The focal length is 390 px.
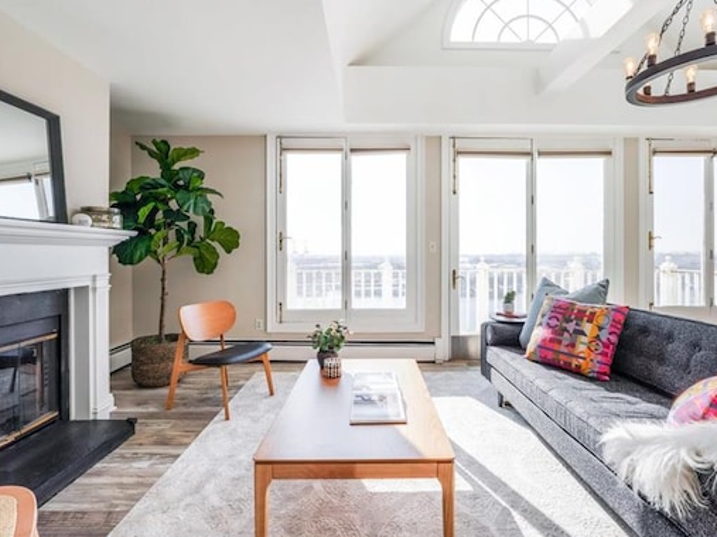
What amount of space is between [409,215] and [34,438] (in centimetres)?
333

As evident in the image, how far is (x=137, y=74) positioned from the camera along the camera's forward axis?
2.83 meters

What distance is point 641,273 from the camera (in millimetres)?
4020

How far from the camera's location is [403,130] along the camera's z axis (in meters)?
3.97

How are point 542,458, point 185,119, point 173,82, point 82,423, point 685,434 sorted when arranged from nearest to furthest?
point 685,434, point 542,458, point 82,423, point 173,82, point 185,119

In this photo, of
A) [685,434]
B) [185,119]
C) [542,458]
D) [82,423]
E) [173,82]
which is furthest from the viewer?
[185,119]

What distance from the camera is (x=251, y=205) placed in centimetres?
416

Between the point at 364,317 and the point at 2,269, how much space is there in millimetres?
2840

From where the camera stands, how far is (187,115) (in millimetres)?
3609

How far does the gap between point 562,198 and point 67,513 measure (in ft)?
14.8

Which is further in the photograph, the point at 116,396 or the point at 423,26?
the point at 423,26

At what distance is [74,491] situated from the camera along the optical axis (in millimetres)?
1906

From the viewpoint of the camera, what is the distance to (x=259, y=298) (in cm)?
416

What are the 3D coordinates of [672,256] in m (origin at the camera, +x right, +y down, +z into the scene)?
(3.35, -0.13, 4.06)

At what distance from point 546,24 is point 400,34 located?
1.46 m

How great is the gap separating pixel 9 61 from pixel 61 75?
34cm

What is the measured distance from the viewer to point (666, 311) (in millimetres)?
4071

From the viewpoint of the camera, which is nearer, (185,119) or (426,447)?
(426,447)

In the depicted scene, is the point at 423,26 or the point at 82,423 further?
the point at 423,26

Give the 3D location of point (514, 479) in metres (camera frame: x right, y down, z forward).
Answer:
(0.77, 1.04, 1.89)

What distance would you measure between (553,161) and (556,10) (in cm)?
144

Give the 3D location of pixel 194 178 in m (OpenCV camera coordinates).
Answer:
(-1.38, -0.76, 3.36)

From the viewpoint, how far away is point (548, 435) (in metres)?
1.93
